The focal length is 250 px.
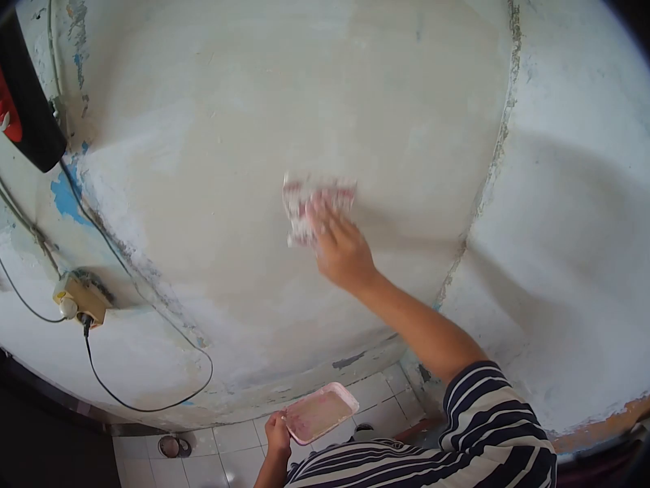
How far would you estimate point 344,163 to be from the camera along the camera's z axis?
0.381 meters

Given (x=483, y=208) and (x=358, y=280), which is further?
(x=483, y=208)

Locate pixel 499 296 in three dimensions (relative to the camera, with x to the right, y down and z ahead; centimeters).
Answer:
(54.7, 15.6, 62.7)

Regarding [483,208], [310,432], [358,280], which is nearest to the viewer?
[358,280]

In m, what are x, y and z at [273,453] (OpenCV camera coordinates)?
(-0.108, 0.466, 0.401)

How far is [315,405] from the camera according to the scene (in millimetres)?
559

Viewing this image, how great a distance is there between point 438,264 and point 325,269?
1.752 feet

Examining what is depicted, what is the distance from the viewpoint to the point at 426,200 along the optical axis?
1.765 feet

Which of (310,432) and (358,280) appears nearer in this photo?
(358,280)

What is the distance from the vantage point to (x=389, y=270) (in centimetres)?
65.0

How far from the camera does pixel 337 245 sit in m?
0.367

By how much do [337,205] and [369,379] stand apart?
4.676 ft

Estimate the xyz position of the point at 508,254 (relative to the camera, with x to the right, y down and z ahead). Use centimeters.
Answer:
(51.9, 2.5, 56.4)

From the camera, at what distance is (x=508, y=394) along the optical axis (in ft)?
0.685

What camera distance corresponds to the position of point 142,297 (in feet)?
1.193

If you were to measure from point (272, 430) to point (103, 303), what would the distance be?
456mm

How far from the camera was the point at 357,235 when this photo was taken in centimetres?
38.2

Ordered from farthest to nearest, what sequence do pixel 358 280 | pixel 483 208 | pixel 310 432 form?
pixel 483 208 > pixel 310 432 > pixel 358 280

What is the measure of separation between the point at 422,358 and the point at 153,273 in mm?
471

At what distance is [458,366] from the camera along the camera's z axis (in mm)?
329

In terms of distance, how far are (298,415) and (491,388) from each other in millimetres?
489

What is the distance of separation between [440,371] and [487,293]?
0.481 m
